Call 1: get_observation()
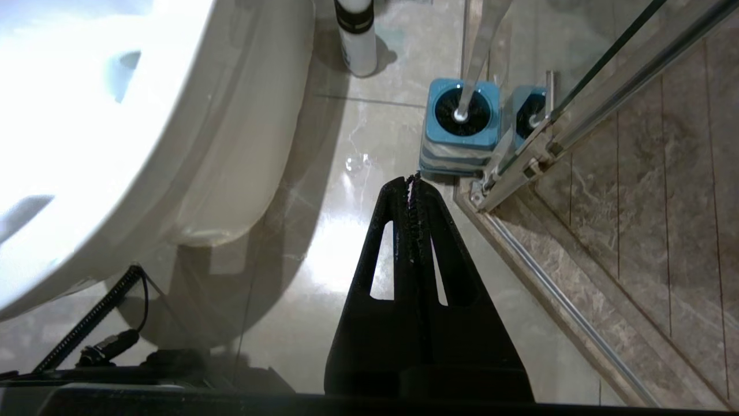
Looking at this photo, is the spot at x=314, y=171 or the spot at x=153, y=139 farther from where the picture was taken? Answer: spot at x=314, y=171
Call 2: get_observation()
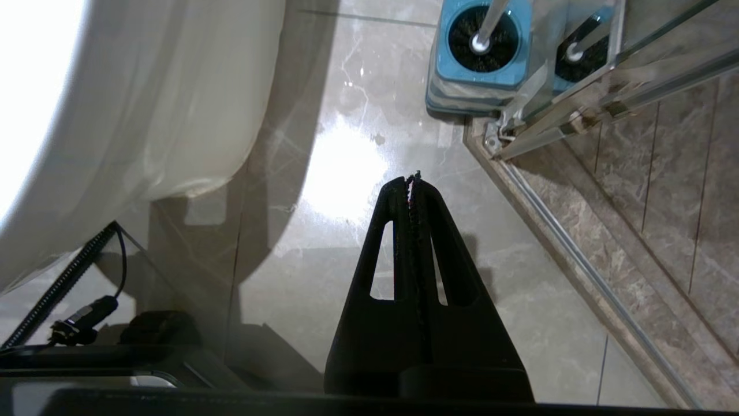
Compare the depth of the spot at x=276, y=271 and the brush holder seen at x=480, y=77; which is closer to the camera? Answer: brush holder seen at x=480, y=77
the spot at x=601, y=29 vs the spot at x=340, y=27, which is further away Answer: spot at x=340, y=27
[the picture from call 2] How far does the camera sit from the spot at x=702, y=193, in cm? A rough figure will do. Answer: 55
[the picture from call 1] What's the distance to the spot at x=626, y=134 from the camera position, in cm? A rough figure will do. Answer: 67
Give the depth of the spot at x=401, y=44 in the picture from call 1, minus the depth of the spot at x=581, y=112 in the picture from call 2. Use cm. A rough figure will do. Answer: 44
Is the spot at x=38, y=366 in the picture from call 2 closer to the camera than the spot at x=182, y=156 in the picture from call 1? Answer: No
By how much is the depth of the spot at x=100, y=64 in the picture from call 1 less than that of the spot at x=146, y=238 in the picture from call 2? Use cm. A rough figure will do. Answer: 12
